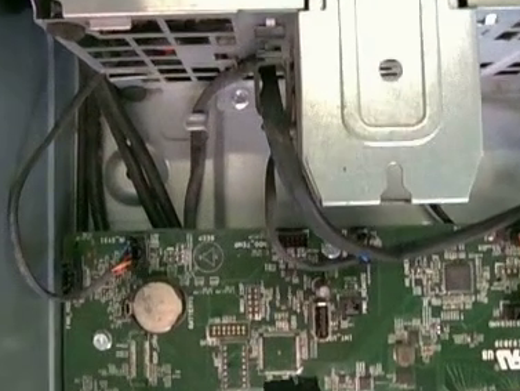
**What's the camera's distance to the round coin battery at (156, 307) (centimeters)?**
21.8 centimeters

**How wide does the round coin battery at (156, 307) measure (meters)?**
0.020 meters

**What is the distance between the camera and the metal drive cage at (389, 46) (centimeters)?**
14.6 centimeters

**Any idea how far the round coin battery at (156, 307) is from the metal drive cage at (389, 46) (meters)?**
0.136 meters

